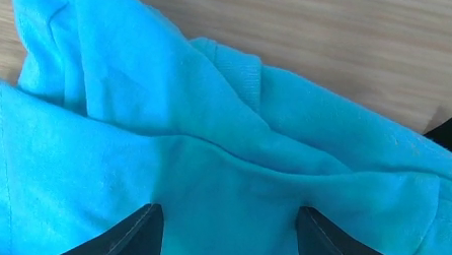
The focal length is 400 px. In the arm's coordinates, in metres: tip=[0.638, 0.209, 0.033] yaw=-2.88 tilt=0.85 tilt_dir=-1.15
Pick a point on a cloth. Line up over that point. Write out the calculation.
Cloth: pixel (126, 114)
Going straight down, the gripper lands at: (227, 215)
Offset right in the image ≈ -0.039 m
Offset up in the image ≈ 0.037 m
Image right, in the arm's axes = (cos(yaw), sin(yaw)) = (cos(-2.88), sin(-2.88)) = (-0.966, -0.259)
Image up, in the arm's axes = (-sin(yaw), cos(yaw)) = (0.259, -0.966)
Move = offset right * image right + offset up * image up = -0.039 * (-0.966, -0.259) + 0.037 * (0.259, -0.966) = (0.047, -0.026) m
Goal = tip + move = (0.638, 0.209) + (0.047, -0.026) = (0.685, 0.183) m
Distance to move = sqrt(0.047^2 + (-0.026)^2) = 0.054 m
Lined up already (within 0.02 m)? 0.054 >= 0.02, so no
